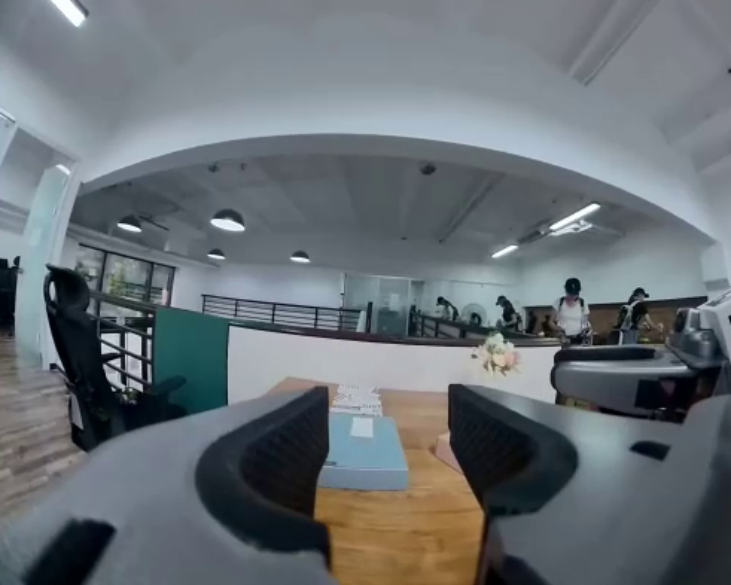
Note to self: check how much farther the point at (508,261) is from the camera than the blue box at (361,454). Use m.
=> 5.0 meters
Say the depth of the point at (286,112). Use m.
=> 1.2 meters
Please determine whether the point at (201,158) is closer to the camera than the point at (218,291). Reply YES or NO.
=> YES
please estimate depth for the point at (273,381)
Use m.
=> 1.1 meters
